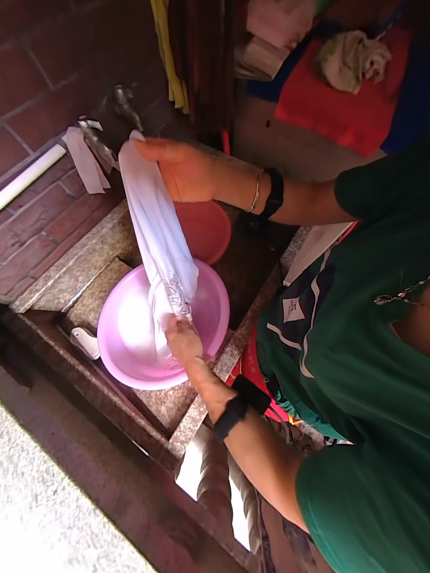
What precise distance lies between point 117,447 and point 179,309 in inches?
13.72

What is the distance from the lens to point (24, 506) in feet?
0.835

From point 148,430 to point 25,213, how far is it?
1.908 feet

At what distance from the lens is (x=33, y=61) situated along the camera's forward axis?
34.5cm

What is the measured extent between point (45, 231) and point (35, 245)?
1.89 inches

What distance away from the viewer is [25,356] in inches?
19.41

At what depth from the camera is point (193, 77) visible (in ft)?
1.678

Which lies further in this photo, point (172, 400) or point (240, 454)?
point (172, 400)

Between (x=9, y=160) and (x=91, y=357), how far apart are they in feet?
1.598

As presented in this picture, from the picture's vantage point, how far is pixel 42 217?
488 millimetres

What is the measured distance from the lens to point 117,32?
432 millimetres

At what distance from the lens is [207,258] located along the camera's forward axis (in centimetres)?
81.7

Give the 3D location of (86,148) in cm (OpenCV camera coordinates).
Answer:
(-29.1, -31.3, 42.7)

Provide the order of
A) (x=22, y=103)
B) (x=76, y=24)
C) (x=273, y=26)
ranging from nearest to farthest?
(x=22, y=103) < (x=76, y=24) < (x=273, y=26)

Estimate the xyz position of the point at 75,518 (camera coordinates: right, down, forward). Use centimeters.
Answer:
(-18.5, 30.8, 25.0)

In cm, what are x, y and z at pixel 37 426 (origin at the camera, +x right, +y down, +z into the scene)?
(-28.4, 22.5, 30.2)

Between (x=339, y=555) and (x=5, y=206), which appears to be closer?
(x=339, y=555)

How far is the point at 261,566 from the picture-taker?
0.371 m

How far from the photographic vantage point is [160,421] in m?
0.458

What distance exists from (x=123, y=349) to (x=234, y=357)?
29.1cm

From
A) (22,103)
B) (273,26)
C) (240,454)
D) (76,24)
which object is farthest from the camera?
(273,26)

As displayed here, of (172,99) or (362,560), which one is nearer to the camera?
(362,560)

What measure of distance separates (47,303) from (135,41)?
29.55 inches
